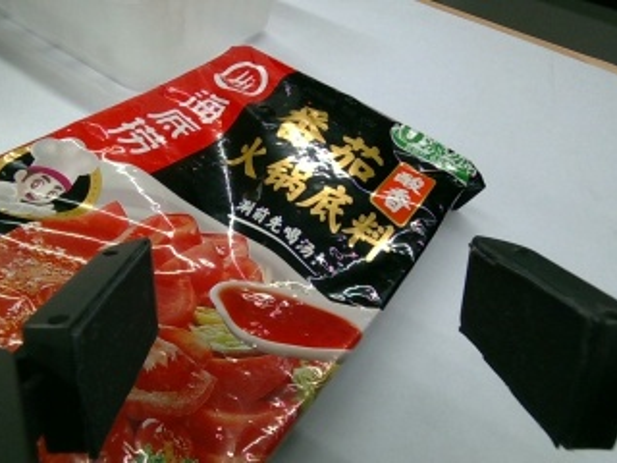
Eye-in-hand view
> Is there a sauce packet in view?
yes
